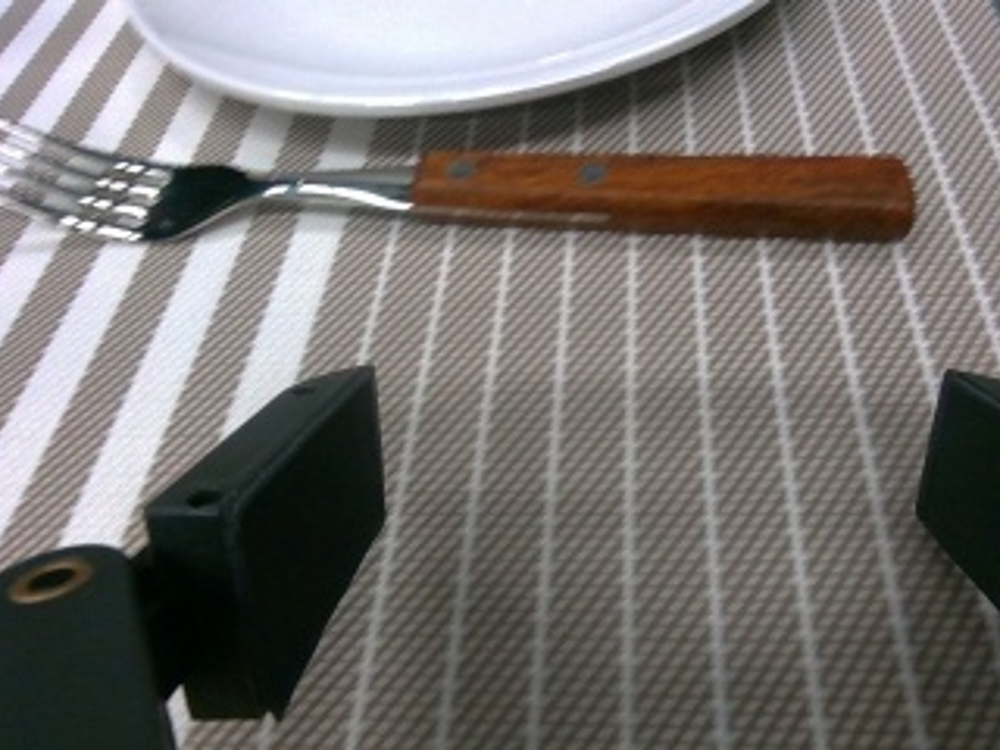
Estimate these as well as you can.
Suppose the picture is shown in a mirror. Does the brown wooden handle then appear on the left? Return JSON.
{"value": "yes"}
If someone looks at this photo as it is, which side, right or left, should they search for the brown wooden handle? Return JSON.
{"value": "right"}
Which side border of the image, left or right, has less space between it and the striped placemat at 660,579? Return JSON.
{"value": "right"}
